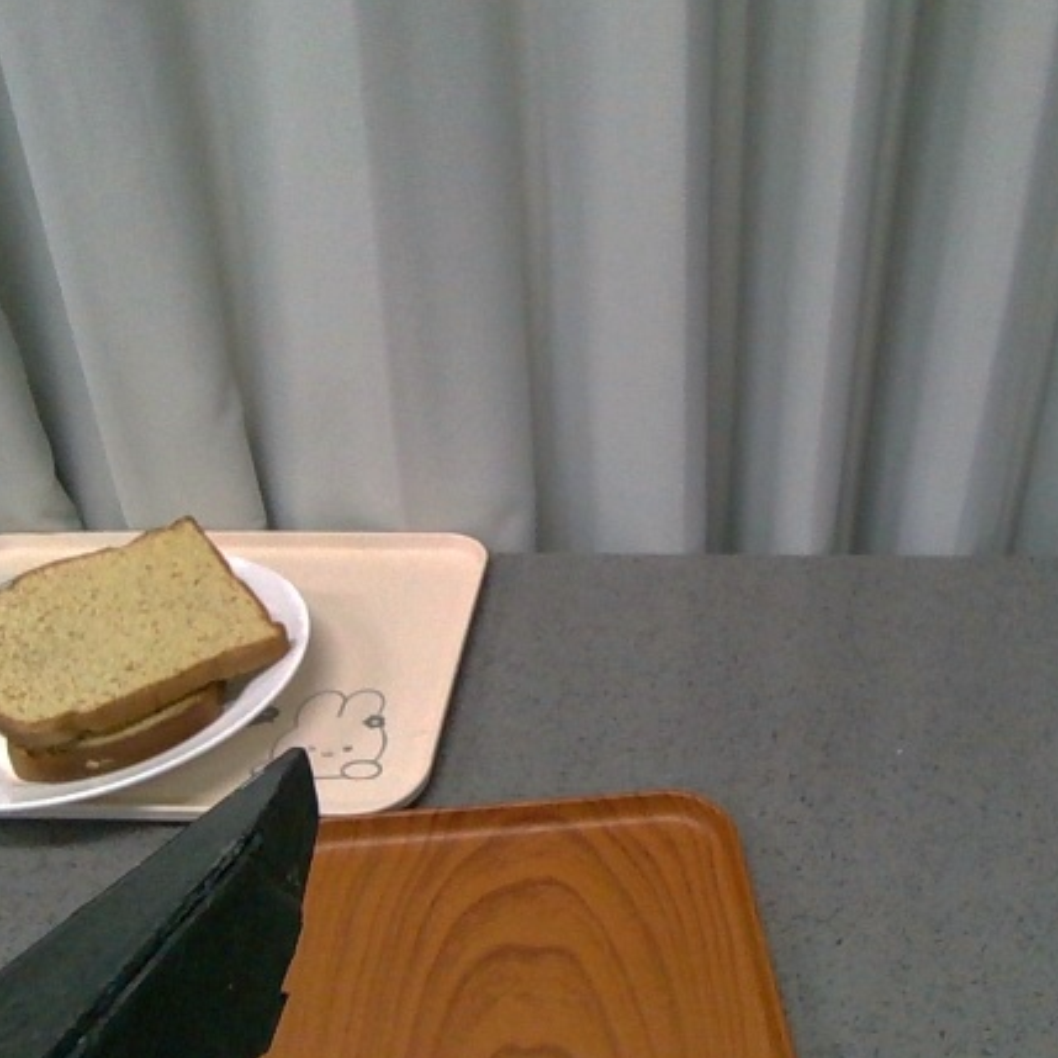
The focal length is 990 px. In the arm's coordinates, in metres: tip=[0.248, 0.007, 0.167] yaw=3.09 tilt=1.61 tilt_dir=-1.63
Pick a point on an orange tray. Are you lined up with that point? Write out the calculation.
Orange tray: pixel (509, 960)
Spot straight below the gripper: below the image
Gap right in the image: about -0.063 m
Gap up in the image: about 0.204 m
Image right, in the arm's axes = (cos(yaw), sin(yaw)) = (cos(3.09), sin(3.09)) = (-0.999, 0.052)
Image up, in the arm's axes = (-sin(yaw), cos(yaw)) = (-0.052, -0.999)
Move = gap right * image right + gap up * image up = -0.063 * (-0.999, 0.052) + 0.204 * (-0.052, -0.999) = (0.052, -0.207) m
Goal = tip + move = (0.248, 0.007) + (0.052, -0.207) = (0.300, -0.200) m
Length of the move = sqrt(0.052^2 + (-0.207)^2) = 0.213 m
Lined up (within 0.02 m)? 0.213 >= 0.02, so no
